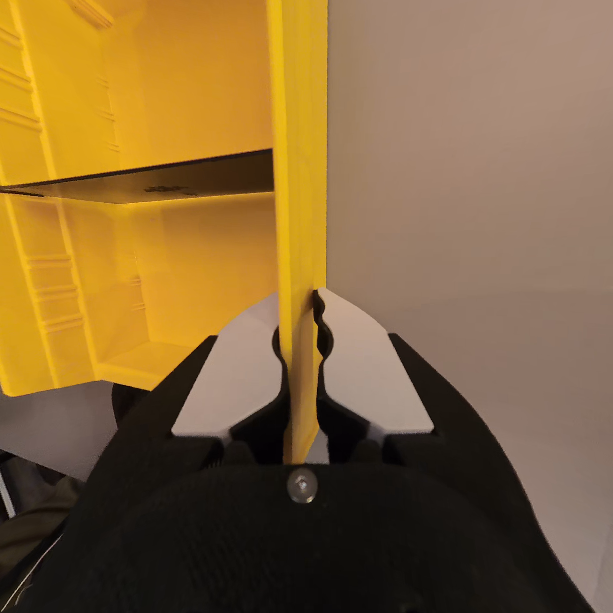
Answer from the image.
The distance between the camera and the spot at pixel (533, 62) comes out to 5 inches.
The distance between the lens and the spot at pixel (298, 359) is 5 inches.
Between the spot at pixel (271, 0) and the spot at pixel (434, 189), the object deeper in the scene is the spot at pixel (434, 189).
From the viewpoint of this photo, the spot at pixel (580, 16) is 5 inches away.
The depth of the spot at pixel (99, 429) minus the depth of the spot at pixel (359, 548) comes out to 12 inches.
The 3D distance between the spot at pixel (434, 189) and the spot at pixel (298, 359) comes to 5 inches.
